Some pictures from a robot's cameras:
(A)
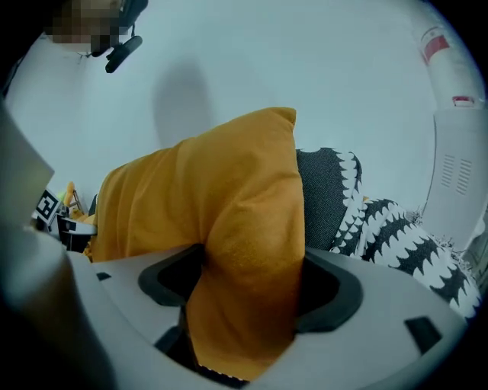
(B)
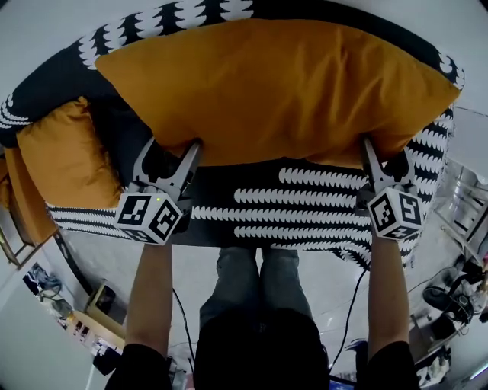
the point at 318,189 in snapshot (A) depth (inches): 7.5
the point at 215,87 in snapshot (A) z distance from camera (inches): 9.0
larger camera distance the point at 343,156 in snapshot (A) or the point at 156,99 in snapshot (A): point at 156,99 in snapshot (A)
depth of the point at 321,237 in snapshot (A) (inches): 7.2
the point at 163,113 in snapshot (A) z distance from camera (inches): 10.6
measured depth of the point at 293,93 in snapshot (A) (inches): 8.5
